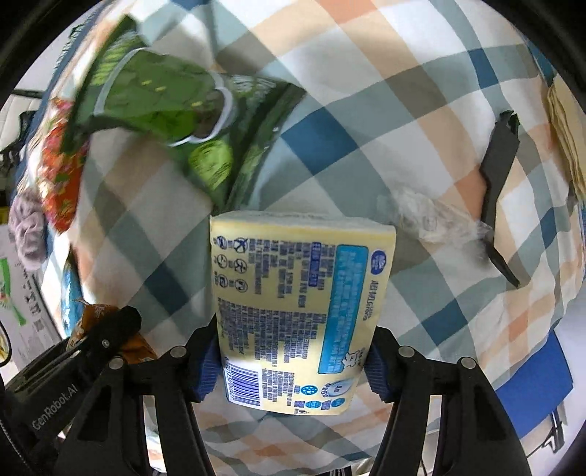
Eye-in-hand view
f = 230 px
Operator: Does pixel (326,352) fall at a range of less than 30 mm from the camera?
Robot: no
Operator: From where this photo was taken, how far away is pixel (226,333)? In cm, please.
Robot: 7.9
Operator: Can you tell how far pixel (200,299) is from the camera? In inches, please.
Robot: 5.3
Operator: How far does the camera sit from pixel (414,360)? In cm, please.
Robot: 6.5
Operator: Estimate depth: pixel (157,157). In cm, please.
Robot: 11.3
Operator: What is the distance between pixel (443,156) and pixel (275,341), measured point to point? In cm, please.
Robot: 13.3
